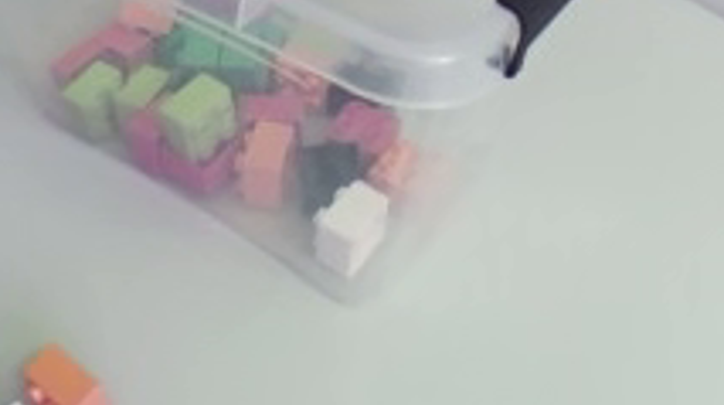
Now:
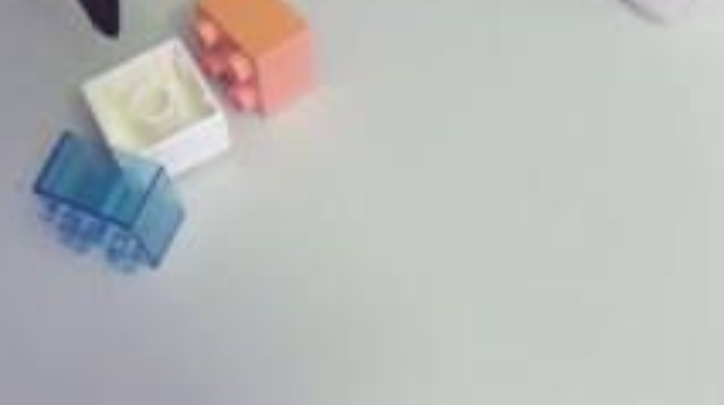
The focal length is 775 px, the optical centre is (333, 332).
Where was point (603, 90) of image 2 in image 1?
[317, 371]
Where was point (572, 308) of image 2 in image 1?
out of view
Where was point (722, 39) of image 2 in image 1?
[410, 301]
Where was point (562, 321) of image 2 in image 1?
out of view
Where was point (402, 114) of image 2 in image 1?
out of view
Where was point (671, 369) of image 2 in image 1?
out of view
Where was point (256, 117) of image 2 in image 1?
out of view
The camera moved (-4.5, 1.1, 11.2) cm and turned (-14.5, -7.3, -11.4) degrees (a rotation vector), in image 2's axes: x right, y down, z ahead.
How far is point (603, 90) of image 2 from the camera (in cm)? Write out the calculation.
In image 1: (317, 371)
Lens distortion: too large to triangulate
Depth by eye ≈ 23.1 cm
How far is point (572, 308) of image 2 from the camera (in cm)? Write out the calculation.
In image 1: out of view, so can't triangulate
Depth by eye ≈ 21.2 cm
